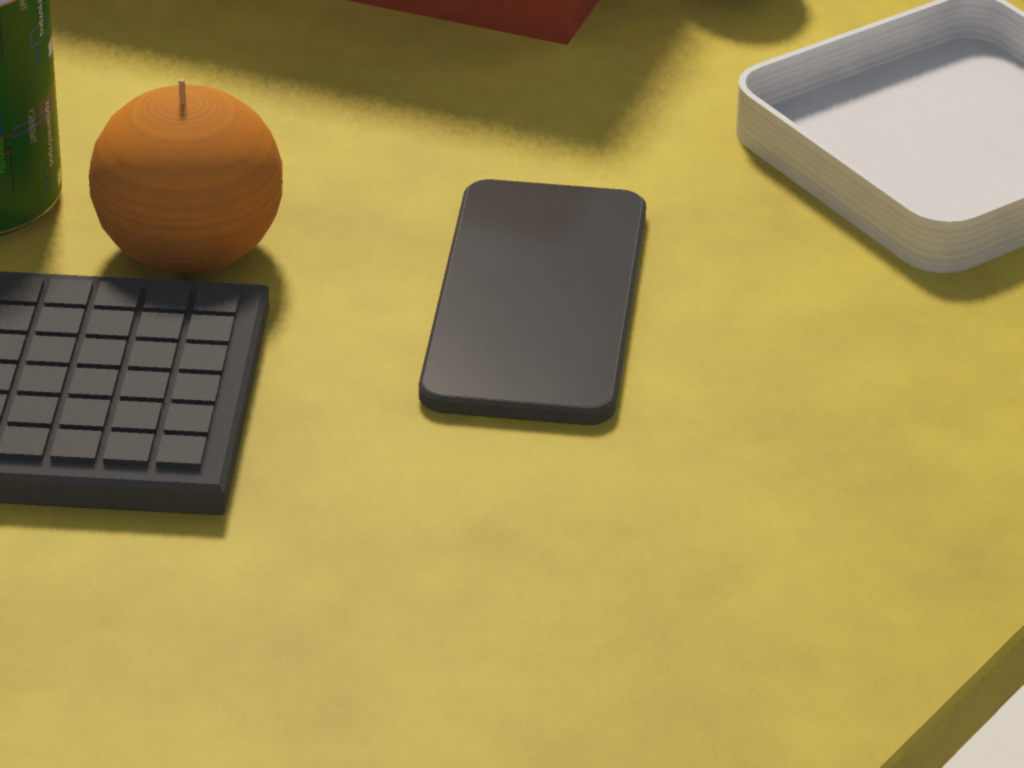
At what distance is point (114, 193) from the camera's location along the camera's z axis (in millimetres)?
1316

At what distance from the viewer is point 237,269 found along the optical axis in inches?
53.33

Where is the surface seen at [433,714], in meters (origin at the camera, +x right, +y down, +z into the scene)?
(-0.026, 0.110, 1.143)

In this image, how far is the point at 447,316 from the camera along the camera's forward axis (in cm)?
131.6

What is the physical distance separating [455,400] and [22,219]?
21.0cm

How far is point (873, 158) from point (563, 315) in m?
0.18

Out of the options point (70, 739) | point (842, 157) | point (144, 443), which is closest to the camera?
point (70, 739)

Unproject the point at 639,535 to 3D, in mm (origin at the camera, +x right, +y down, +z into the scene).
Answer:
(45, 54, 1223)

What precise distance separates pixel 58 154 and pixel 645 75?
263 millimetres

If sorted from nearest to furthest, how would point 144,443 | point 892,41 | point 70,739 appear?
point 70,739, point 144,443, point 892,41

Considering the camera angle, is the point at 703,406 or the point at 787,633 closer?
the point at 787,633

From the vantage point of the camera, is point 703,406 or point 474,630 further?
point 703,406

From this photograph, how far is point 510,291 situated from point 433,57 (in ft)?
0.64

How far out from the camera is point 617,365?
1.29 meters

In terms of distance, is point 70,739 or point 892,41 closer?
point 70,739

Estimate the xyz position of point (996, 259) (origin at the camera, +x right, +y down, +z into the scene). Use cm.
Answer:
(19.3, -5.0, 137.0)

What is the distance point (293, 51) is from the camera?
1.49m

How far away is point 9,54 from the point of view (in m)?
1.32

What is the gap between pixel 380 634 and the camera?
1176 millimetres

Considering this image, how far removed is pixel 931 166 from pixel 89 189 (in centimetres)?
34.8

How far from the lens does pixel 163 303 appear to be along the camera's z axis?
1.30m

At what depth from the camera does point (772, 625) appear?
1.18 metres

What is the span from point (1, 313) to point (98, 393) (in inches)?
2.56
